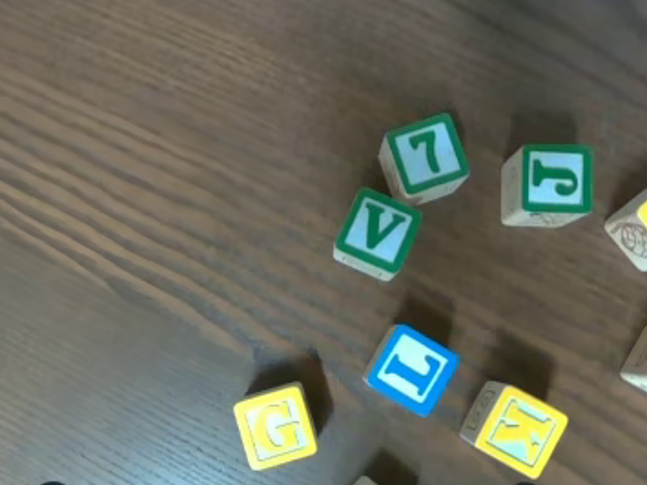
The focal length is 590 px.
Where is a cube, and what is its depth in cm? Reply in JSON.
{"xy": [420, 154], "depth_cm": 25.8}
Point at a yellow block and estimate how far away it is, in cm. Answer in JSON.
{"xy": [274, 423], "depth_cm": 25.5}
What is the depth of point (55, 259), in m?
0.297
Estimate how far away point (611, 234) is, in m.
0.278
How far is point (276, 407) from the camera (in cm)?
25.5
